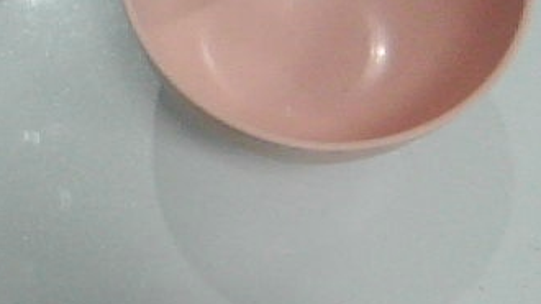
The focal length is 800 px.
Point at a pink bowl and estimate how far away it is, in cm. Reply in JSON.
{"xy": [325, 20], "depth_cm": 29.4}
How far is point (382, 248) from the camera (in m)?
0.293
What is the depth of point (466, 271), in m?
0.292
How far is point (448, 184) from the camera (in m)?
0.300
